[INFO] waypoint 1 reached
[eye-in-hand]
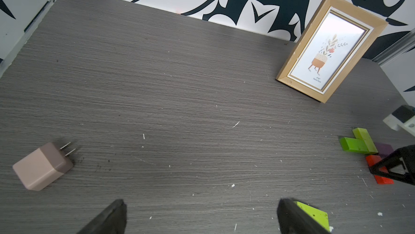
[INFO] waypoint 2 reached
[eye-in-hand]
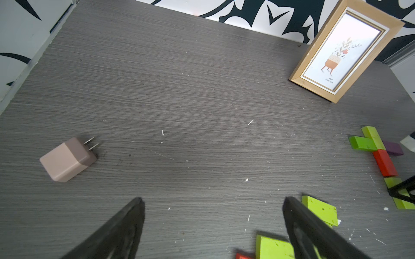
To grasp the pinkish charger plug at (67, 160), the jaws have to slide left.
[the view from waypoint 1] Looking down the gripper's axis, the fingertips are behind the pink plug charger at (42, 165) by 9.4 centimetres.
